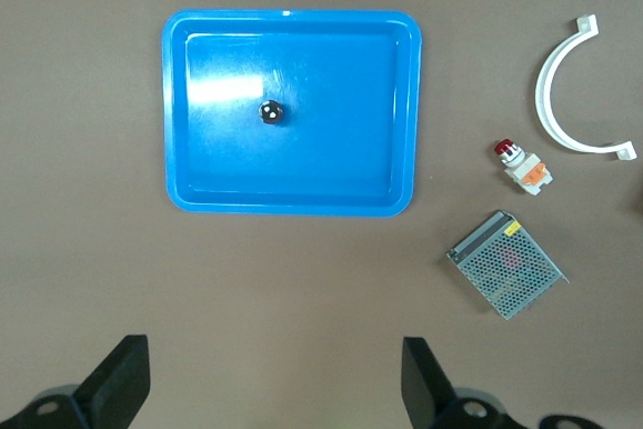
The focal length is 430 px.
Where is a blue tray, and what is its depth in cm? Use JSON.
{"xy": [339, 70], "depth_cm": 58.3}
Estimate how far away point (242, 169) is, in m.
0.608
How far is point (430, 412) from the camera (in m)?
0.117
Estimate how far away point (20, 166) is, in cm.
61.6
